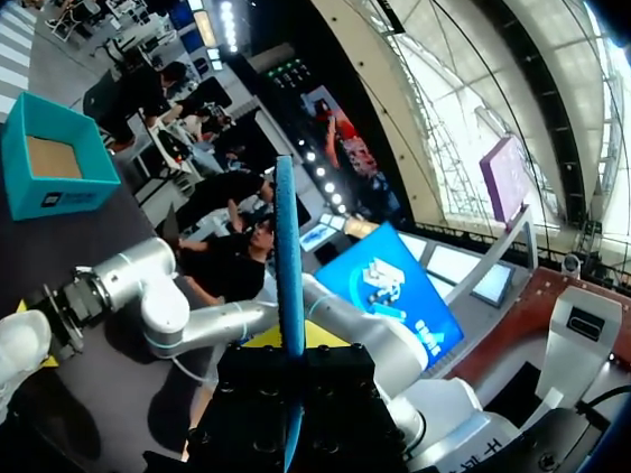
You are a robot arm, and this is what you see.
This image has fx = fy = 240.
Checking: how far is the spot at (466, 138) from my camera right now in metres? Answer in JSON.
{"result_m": 3.93}

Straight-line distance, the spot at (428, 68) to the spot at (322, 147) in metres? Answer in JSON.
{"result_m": 3.26}

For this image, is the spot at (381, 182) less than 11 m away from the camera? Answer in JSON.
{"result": true}

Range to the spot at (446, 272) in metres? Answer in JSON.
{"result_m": 3.05}

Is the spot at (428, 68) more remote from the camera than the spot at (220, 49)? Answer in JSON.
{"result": false}

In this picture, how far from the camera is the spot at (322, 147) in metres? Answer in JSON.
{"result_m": 5.55}

